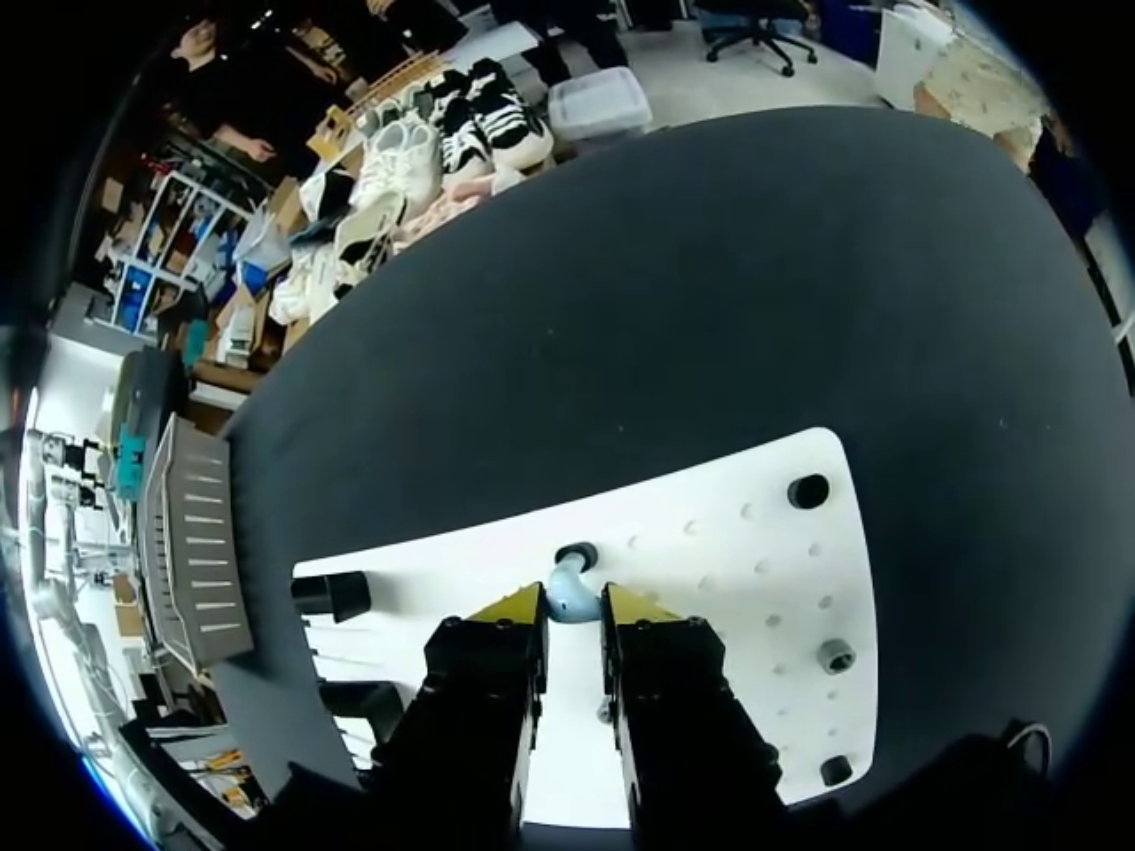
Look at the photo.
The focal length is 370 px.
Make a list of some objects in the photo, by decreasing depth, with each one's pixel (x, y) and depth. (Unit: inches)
white sneaker: [403, 158]; 19.9 in
black and white sneaker: [465, 151]; 18.8 in
white sneaker: [362, 240]; 17.7 in
white perforated board: [767, 543]; 4.3 in

